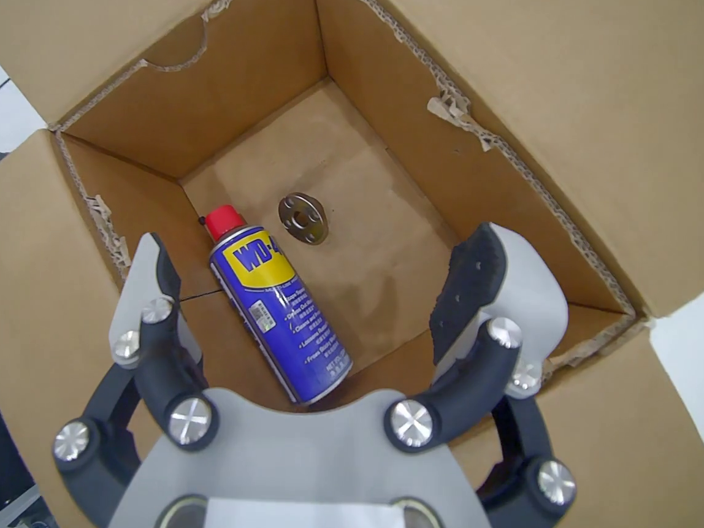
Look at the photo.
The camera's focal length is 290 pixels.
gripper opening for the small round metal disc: 59 millimeters
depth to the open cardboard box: 152 millimeters
